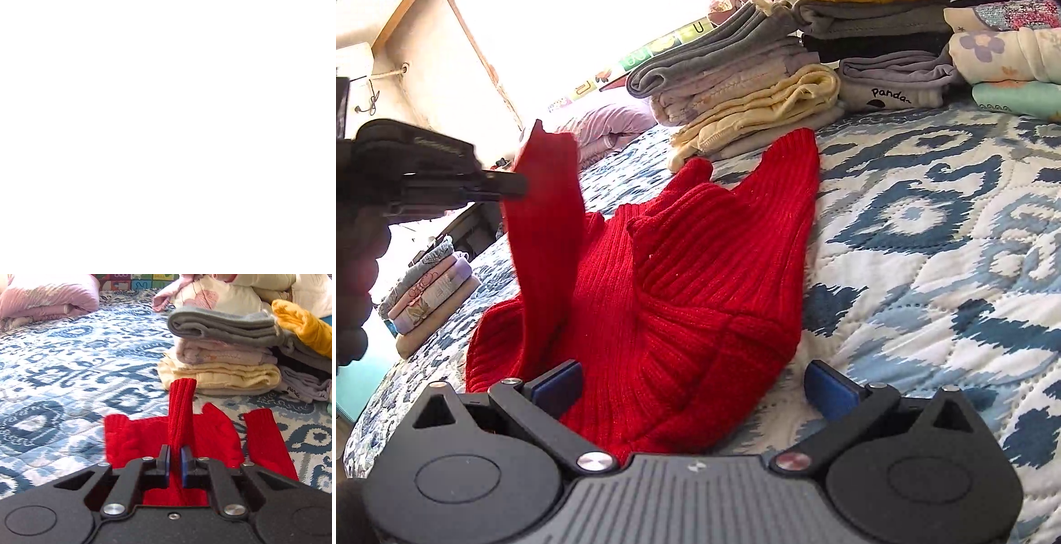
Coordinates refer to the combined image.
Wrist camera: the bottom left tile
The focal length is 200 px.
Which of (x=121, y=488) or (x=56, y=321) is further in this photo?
(x=56, y=321)

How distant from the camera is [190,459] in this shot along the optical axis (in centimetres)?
11.1

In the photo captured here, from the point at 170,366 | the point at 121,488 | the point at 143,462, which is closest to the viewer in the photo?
the point at 121,488

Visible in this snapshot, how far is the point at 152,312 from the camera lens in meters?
1.07

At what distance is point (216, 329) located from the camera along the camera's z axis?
36.2cm

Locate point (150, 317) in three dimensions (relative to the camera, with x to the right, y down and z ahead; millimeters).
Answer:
(-81, -466, 973)

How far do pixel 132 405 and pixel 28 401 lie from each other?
248mm

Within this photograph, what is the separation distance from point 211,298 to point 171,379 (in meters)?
0.56

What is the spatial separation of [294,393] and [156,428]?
37.3 cm

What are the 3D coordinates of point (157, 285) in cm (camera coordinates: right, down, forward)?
(-8.4, -101.9, 146.9)

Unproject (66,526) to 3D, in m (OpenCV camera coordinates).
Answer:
(-0.030, 0.036, 0.049)

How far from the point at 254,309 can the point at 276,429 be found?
582 mm

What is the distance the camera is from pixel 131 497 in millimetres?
68

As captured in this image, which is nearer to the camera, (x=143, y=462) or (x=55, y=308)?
(x=143, y=462)

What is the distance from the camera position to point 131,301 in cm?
130.4

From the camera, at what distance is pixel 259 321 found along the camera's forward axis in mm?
354

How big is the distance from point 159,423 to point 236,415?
166 mm

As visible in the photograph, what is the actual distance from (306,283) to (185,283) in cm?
60.5

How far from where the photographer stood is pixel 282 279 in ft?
2.16

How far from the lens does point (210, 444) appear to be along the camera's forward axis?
301mm

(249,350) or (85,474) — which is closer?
(85,474)

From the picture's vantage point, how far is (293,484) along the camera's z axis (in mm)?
70

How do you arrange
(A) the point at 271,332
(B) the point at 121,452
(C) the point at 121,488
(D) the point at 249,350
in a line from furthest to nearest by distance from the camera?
1. (D) the point at 249,350
2. (A) the point at 271,332
3. (B) the point at 121,452
4. (C) the point at 121,488
